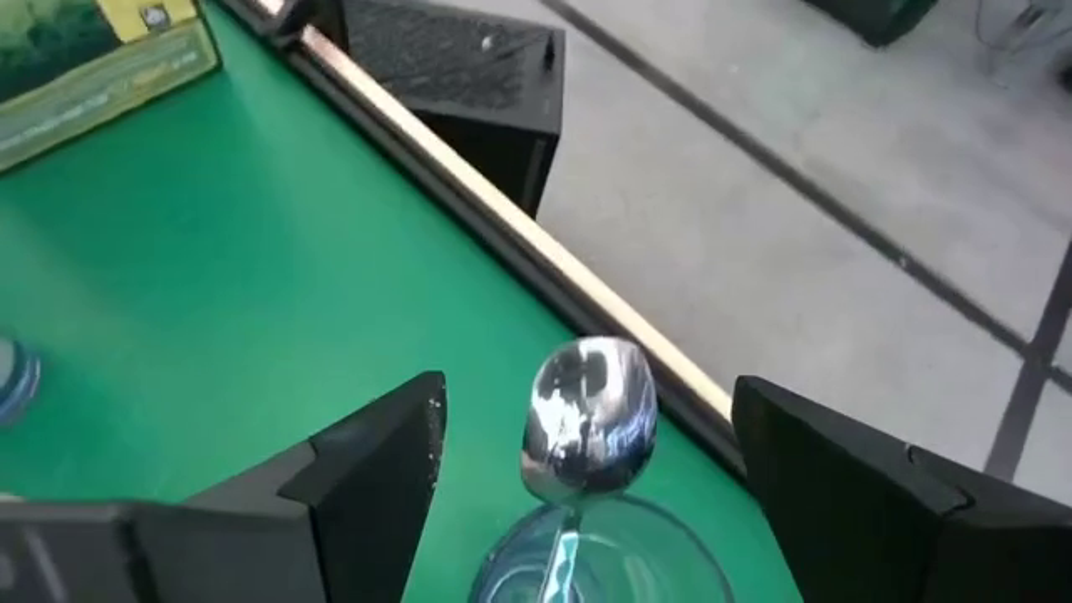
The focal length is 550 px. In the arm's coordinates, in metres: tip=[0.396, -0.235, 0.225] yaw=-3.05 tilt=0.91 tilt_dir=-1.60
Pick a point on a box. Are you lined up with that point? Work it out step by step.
Box: at (94, 52)
Spot straight below the gripper: (492, 546)
Offset right in the picture ≈ -0.276 m
Offset up in the picture ≈ 0.274 m
Picture right, in the arm's axes = (cos(yaw), sin(yaw)) = (cos(-3.05), sin(-3.05)) = (-0.996, -0.091)
Picture up, in the arm's axes = (-sin(yaw), cos(yaw)) = (0.091, -0.996)
Move = offset right × picture right + offset up × picture up = -0.276 × (-0.996, -0.091) + 0.274 × (0.091, -0.996) = (0.300, -0.248) m
Target = tip + move = (0.396, -0.235) + (0.300, -0.248) = (0.696, -0.483) m
Length of the move = √(0.300² + (-0.248)²) = 0.389 m
Lined up (within 0.02 m)? 0.389 ≥ 0.02, so no
